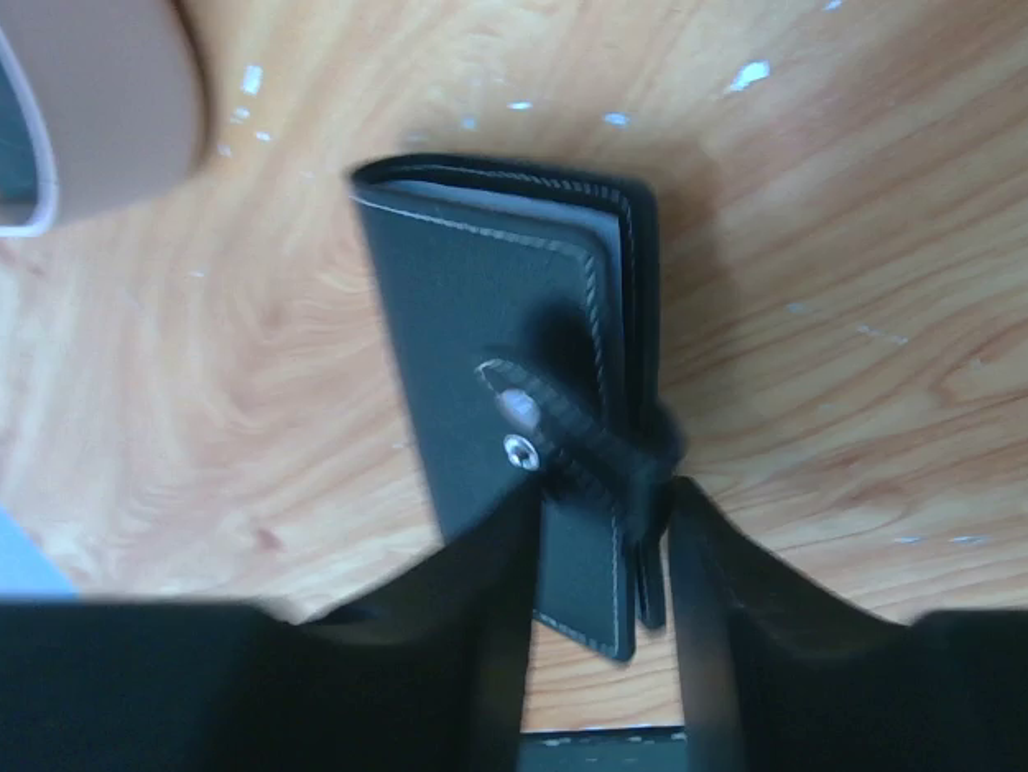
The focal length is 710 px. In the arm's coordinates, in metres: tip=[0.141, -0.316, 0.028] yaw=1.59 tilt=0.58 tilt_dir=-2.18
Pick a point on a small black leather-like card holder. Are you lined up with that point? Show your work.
Small black leather-like card holder: pixel (514, 242)
Where the gripper would land: (607, 490)
Offset right in the image ≈ -0.013 m
Offset up in the image ≈ 0.054 m
Image right, in the arm's axes = (cos(yaw), sin(yaw)) = (cos(1.59), sin(1.59)) = (-0.019, 1.000)
Image up, in the arm's axes = (-sin(yaw), cos(yaw)) = (-1.000, -0.019)
Move = offset right × image right + offset up × image up = -0.013 × (-0.019, 1.000) + 0.054 × (-1.000, -0.019) = (-0.054, -0.014) m
Target = tip + move = (0.141, -0.316) + (-0.054, -0.014) = (0.087, -0.330) m
Distance to move = √((-0.054)² + (-0.014)²) = 0.056 m
Lined up (within 0.02 m)? 0.056 ≥ 0.02, so no
